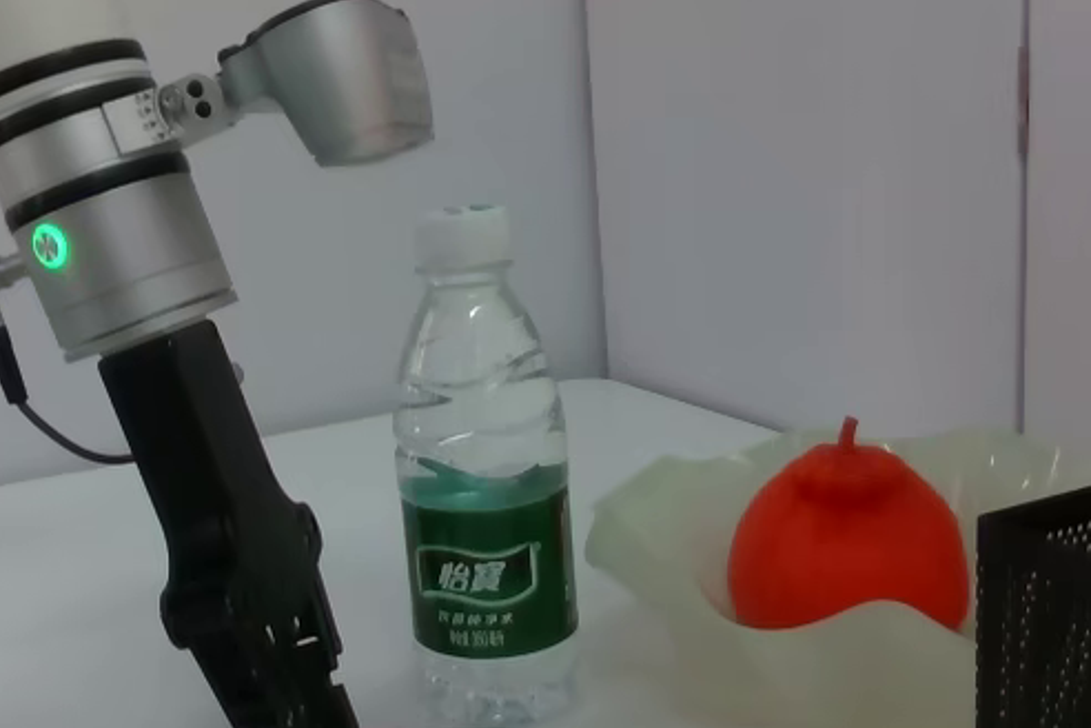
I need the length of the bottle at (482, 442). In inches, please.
~7.0 inches
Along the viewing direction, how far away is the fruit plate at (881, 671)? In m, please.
~0.403 metres
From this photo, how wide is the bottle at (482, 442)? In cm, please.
~5.7 centimetres
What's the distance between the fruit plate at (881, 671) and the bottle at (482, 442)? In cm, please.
~14.0 centimetres
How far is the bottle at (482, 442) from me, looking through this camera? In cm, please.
~44.2 centimetres
